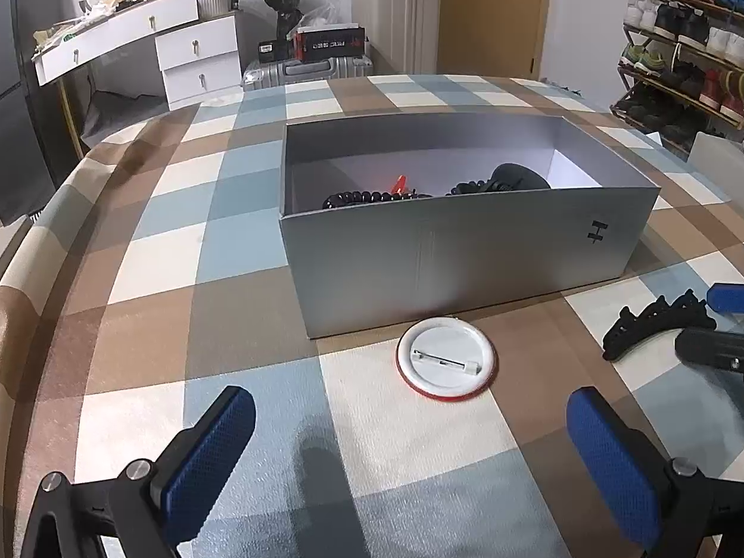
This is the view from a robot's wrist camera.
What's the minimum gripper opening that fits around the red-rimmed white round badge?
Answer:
1.7 inches
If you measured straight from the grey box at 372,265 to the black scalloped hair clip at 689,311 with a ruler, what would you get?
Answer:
6.9 inches
